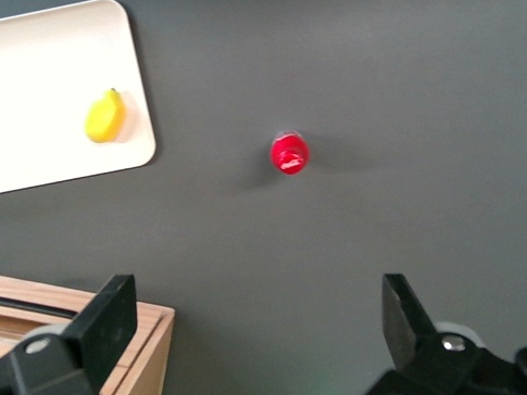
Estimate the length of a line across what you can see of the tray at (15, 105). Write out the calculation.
Real size ~ 26.8 cm
Edges: (13, 16), (45, 183)
Size in pixels = sqrt((45 - 13)**2 + (183 - 16)**2) = 170 px
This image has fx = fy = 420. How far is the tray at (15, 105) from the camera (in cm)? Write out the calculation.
Depth = focal length * real size / size in pixels = 420 * 26.8 / 170 = 66.2 cm
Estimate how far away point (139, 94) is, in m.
0.658
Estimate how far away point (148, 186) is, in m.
0.671
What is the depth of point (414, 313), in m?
0.109
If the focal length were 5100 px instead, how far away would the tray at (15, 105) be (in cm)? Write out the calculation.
Depth = focal length * real size / size in pixels = 5100 * 26.8 / 170 = 804.0 cm
